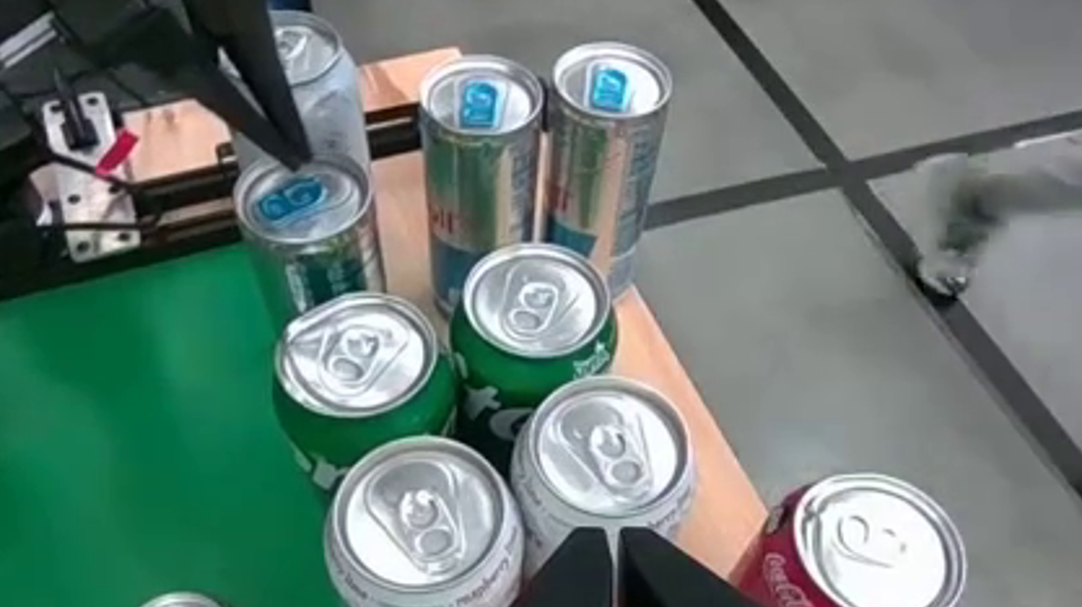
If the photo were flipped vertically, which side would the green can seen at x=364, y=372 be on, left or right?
left
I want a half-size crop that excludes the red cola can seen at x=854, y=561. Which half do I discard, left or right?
right
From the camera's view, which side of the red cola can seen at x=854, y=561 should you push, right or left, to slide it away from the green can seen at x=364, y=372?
left
